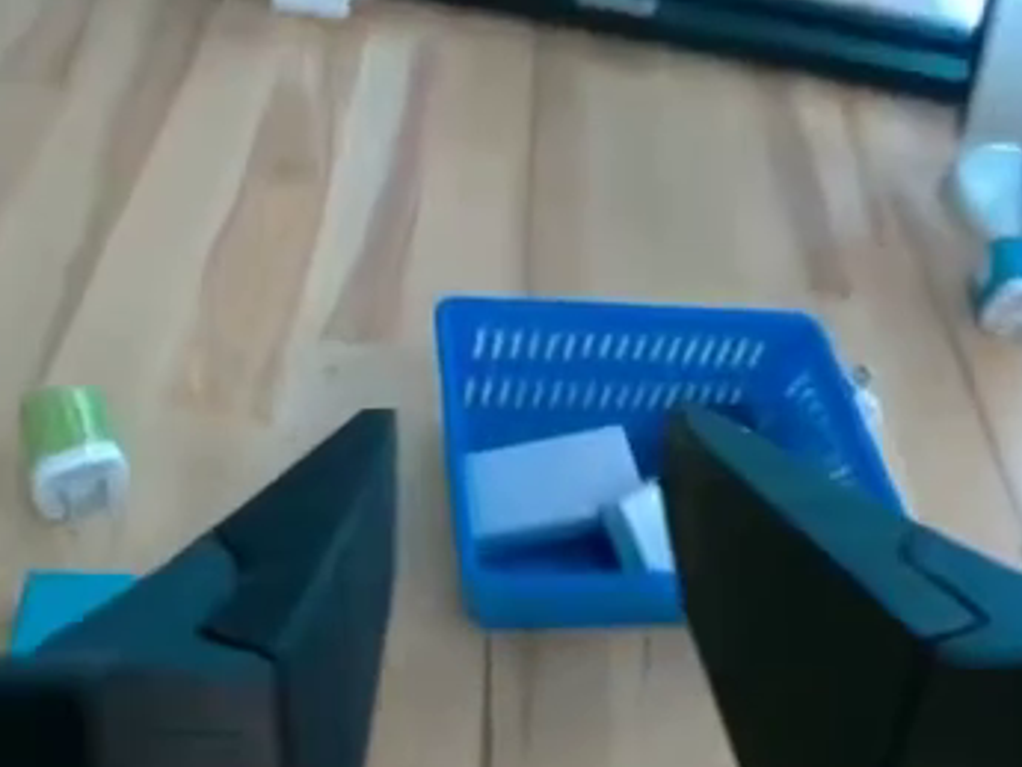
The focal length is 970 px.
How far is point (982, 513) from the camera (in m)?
0.399
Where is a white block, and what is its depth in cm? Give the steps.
Position in the image: (537, 484)
Edge pixels: (545, 442), (563, 532)
Apparent size = sqrt((563 - 545)^2 + (532 - 442)^2) = 92 px
Actual size: about 3.3 cm
Distance = focal length * actual size / apparent size = 970 * 3.3 / 92 = 34.8 cm
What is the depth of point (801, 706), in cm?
7.3
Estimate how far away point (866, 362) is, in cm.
44.8
